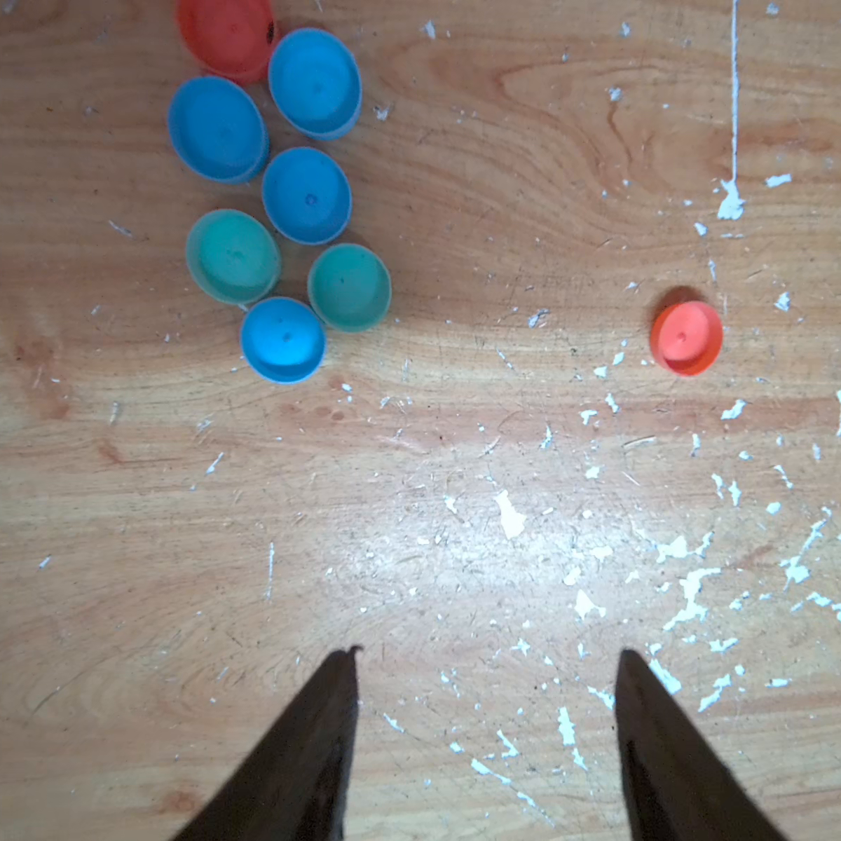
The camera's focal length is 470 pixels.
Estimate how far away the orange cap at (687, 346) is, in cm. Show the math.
Actual size ≈ 2.7 cm
Edges: (687, 301), (687, 375)
Apparent size = 375 − 301 = 74 px
Depth = focal length × actual size ÷ apparent size = 470 × 2.7 ÷ 74 = 17.1 cm
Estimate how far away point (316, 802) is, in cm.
8.0
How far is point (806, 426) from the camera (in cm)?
20.5
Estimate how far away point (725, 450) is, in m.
0.200
